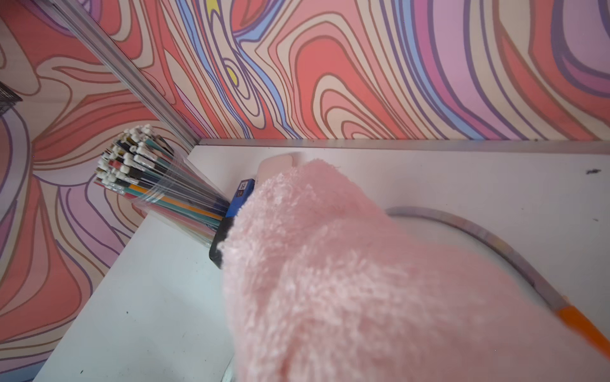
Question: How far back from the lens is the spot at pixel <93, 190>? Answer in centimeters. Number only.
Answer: 47.1

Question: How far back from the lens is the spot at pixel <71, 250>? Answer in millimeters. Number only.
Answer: 451

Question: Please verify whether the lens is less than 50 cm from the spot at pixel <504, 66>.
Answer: yes

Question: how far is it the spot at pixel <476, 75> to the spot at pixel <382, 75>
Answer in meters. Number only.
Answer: 0.104

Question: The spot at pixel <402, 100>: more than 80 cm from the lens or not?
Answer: no

